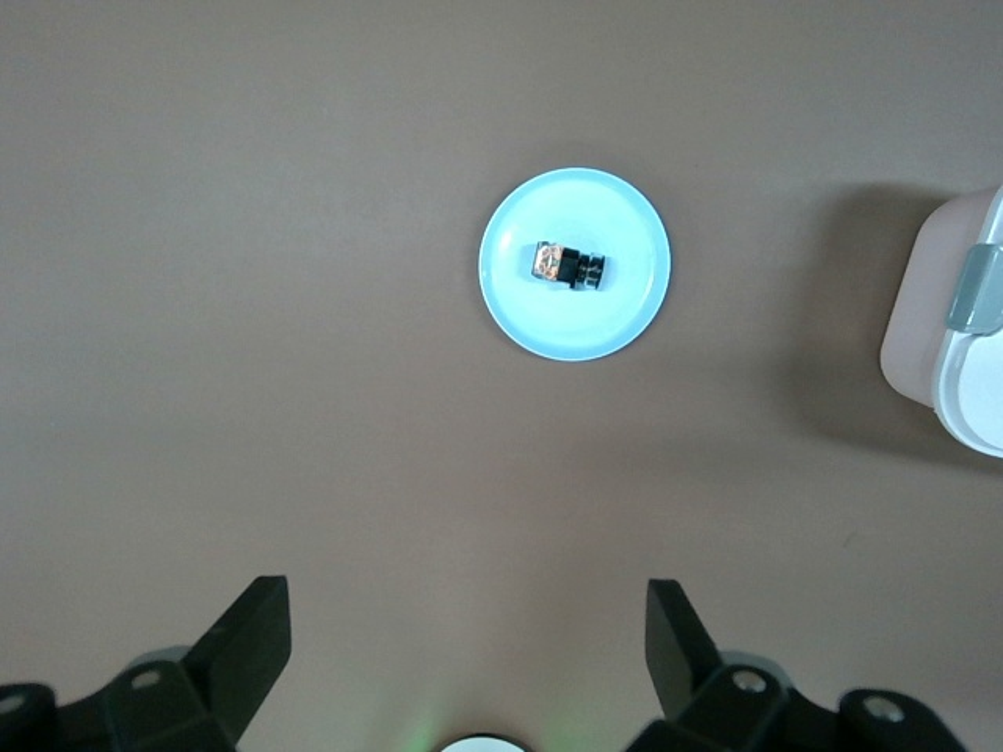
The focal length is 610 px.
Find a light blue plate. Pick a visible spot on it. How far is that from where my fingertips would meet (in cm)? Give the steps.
Where the fingertips would meet: at (468, 612), depth ≈ 16.4 cm
Light blue plate: at (575, 207), depth ≈ 59.2 cm
Forward = object depth - fingertip depth = 59.2 - 16.4 = 42.8 cm
Right of the fingertips ≈ 7.8 cm
Down from the fingertips ≈ -23.3 cm
Total distance = √(forward² + right² + down²) = √(42.8² + 7.8² + (-23.3)²) = 49.4 cm
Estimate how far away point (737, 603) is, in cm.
66.2
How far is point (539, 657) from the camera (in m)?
0.69
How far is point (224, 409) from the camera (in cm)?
66.2
